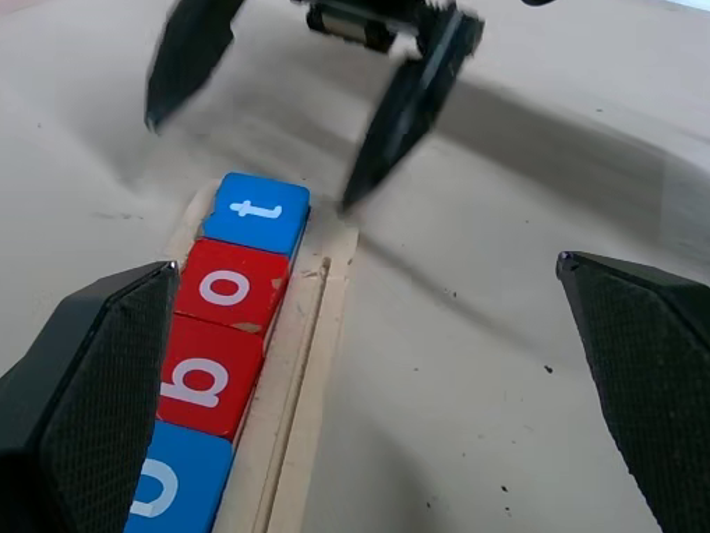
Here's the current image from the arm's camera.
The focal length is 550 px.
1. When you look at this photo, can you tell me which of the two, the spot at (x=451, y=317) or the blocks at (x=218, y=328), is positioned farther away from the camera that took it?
the spot at (x=451, y=317)
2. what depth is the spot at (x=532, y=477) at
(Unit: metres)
0.148 m
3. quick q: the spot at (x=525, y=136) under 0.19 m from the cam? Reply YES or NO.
NO
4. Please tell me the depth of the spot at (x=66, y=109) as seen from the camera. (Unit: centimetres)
23.3 cm
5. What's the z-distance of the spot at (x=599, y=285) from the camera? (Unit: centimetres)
9.1 cm
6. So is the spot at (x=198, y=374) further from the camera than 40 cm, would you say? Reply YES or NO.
NO
